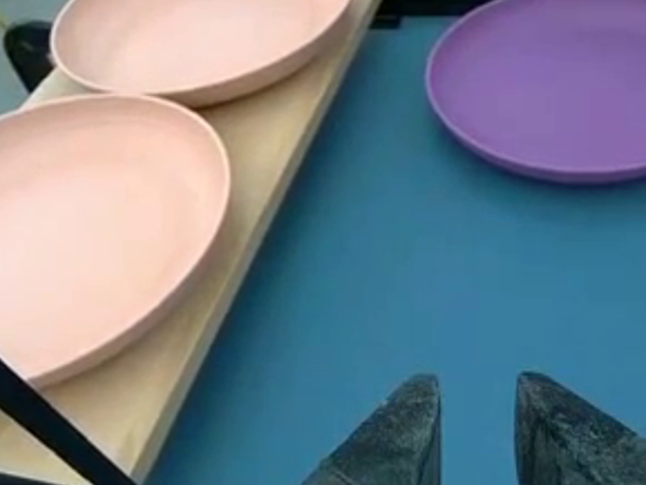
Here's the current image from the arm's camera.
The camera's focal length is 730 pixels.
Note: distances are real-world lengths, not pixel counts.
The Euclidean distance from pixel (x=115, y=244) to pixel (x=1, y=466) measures 12 centimeters.
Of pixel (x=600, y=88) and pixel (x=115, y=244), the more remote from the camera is pixel (x=600, y=88).
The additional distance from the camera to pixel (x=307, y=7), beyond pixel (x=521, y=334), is 15 centimeters.
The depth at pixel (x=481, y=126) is 45 centimeters.
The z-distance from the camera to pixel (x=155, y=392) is 32 centimeters.
